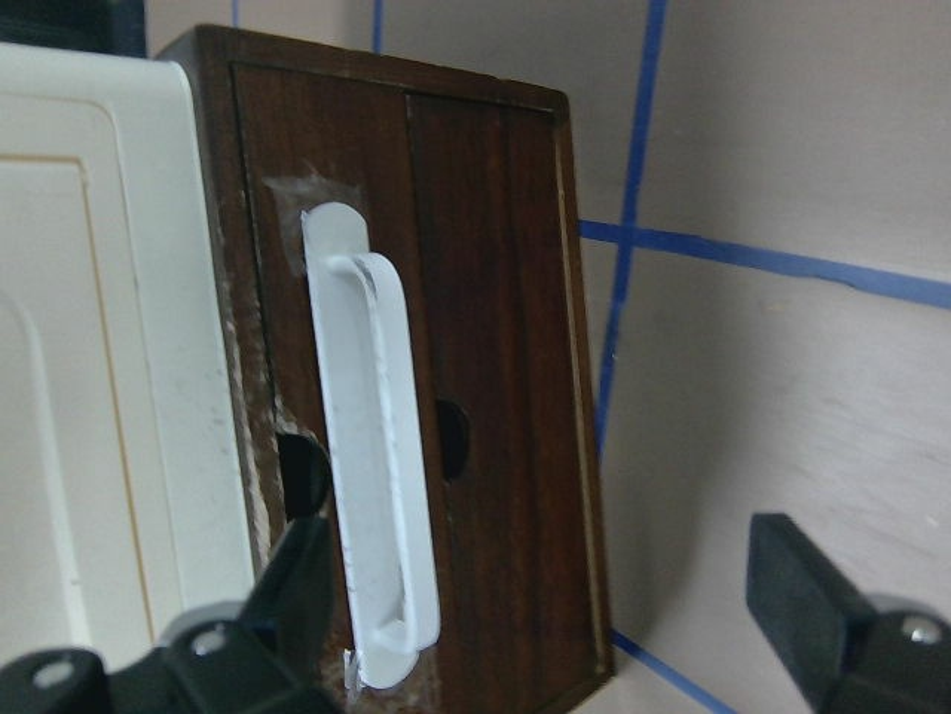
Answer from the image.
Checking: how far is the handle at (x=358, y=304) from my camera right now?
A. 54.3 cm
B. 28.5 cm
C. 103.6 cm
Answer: B
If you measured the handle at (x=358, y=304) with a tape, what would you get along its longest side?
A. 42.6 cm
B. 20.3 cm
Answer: B
